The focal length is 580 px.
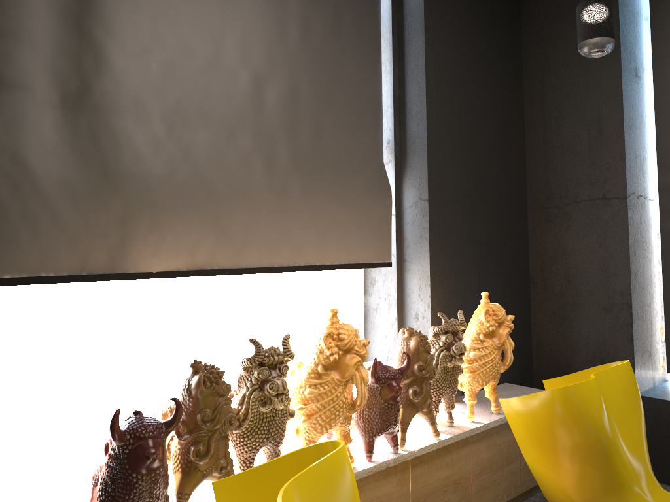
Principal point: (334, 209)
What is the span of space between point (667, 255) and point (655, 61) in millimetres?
1307

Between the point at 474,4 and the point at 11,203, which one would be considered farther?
the point at 474,4

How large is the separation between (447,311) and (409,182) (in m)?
0.80

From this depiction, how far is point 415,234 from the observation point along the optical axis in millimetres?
3440

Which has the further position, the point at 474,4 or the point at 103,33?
the point at 474,4

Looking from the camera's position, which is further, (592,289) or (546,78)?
(546,78)

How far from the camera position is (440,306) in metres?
3.40

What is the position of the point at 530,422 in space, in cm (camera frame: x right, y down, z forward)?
(81, 88, 240)

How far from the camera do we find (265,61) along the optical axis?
2.92m

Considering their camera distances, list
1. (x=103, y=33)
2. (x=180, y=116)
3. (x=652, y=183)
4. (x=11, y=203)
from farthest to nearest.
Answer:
1. (x=652, y=183)
2. (x=180, y=116)
3. (x=103, y=33)
4. (x=11, y=203)

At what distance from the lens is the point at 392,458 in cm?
244

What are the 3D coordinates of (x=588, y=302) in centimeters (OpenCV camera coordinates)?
(165, 61, 377)

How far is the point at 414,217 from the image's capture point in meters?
3.45

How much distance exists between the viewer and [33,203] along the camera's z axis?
2.16 meters

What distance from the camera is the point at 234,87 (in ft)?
9.16

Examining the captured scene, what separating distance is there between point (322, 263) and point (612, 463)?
159 cm

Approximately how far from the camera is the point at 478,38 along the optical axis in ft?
12.5

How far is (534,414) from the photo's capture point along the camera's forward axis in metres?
2.37

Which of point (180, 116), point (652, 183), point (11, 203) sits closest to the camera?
point (11, 203)

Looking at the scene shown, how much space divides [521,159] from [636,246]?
94 cm

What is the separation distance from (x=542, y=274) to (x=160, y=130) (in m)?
2.78

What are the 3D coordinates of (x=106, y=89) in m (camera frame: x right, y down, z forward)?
(-0.93, -0.49, 2.35)

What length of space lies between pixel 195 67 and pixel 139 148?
49cm
